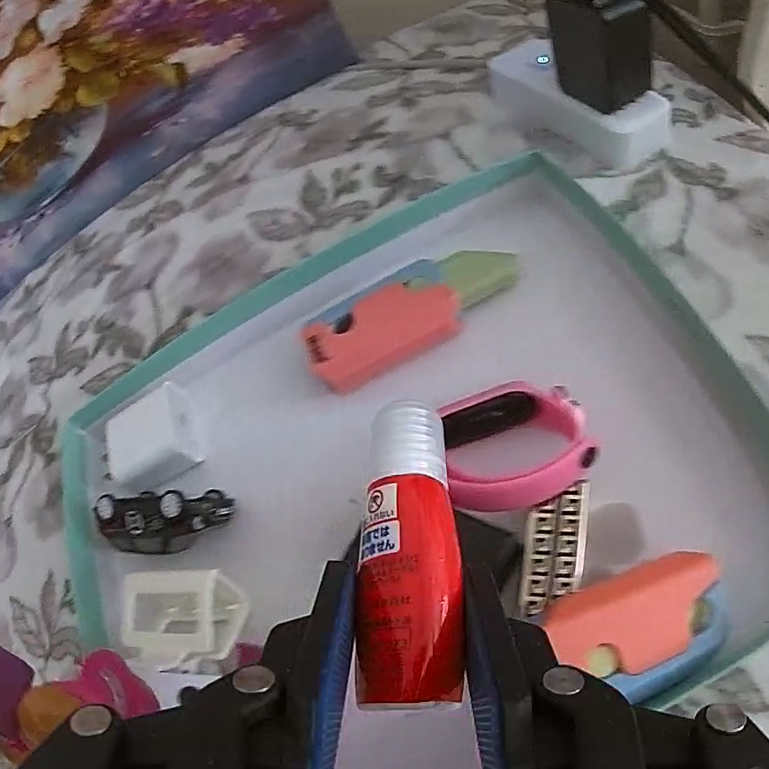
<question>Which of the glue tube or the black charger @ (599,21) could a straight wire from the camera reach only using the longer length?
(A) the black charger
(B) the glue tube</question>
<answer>A</answer>
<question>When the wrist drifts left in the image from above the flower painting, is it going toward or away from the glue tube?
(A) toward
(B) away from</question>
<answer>B</answer>
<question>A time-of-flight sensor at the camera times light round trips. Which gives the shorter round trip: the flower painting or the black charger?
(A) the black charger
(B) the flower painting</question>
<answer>A</answer>
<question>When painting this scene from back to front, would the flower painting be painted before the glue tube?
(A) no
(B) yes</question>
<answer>B</answer>
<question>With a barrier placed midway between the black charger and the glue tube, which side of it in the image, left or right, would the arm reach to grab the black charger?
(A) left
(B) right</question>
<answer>B</answer>
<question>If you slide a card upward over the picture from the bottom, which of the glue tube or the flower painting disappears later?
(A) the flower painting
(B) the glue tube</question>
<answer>A</answer>
